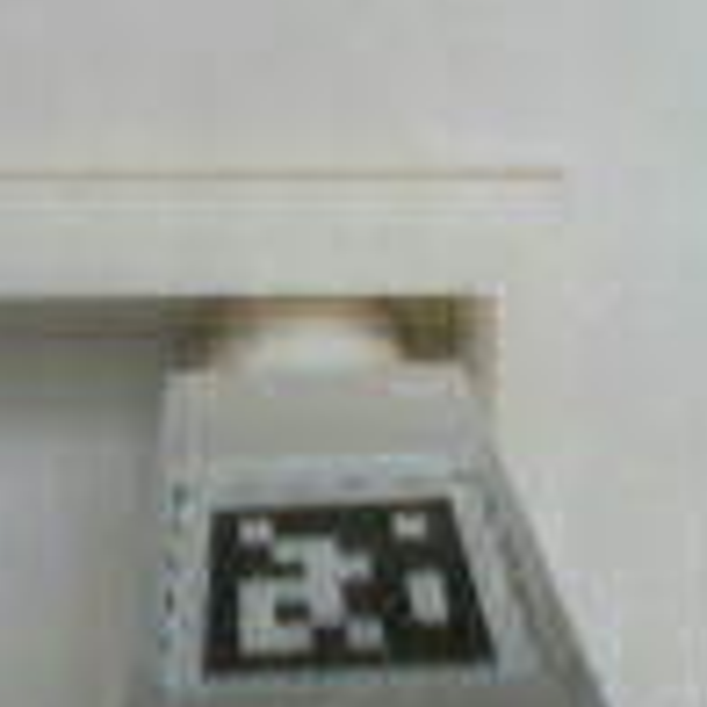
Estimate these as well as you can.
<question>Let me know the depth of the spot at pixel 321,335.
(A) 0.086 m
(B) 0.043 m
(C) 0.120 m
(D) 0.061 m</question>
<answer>(C) 0.120 m</answer>
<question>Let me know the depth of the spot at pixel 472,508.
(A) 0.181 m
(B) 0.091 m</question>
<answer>(B) 0.091 m</answer>
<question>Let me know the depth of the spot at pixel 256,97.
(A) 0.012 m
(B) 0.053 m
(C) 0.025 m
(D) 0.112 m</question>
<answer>(D) 0.112 m</answer>
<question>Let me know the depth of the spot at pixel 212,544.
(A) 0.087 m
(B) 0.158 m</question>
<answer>(A) 0.087 m</answer>
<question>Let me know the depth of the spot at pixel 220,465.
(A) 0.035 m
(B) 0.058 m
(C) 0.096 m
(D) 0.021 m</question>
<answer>(C) 0.096 m</answer>
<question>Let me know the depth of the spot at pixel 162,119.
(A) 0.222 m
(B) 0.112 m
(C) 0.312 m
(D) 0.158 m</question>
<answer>(B) 0.112 m</answer>
